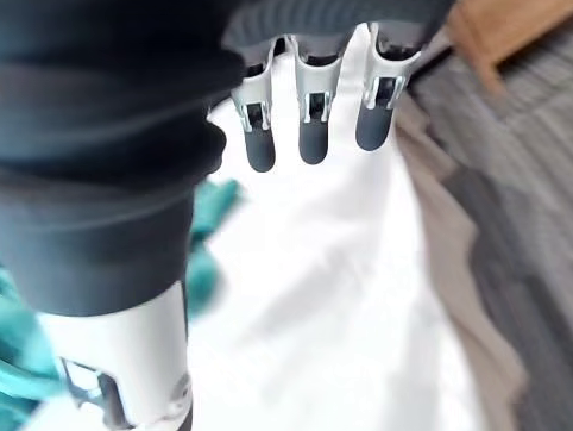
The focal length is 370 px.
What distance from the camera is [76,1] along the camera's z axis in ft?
0.142

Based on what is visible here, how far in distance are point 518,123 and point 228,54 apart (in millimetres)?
1128

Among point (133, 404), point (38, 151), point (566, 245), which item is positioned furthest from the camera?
point (566, 245)

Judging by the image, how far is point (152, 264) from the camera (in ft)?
0.215

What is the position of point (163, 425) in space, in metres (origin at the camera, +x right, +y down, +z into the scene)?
(-0.033, 0.056, 0.094)

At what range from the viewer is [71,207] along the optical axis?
52mm

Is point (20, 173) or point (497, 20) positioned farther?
point (497, 20)

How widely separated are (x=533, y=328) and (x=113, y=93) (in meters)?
0.785

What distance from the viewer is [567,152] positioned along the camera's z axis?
2.835 ft

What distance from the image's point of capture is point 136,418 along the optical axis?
8.5cm

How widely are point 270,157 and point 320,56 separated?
0.050 m

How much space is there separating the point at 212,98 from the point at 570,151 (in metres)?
1.013

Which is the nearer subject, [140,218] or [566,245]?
[140,218]

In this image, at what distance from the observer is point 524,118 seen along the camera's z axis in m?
1.008

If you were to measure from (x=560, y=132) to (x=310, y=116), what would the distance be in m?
0.968

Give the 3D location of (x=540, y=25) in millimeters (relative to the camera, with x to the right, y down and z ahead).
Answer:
(666, -495, 1088)

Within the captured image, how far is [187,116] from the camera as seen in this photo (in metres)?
0.062

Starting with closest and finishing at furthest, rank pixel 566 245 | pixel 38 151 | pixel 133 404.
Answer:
pixel 38 151, pixel 133 404, pixel 566 245

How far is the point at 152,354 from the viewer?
77 millimetres

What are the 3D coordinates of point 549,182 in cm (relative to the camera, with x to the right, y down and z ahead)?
(55.0, -6.5, 84.1)

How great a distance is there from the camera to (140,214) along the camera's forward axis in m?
0.059

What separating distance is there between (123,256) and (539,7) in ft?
4.326

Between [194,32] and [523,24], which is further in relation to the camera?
[523,24]
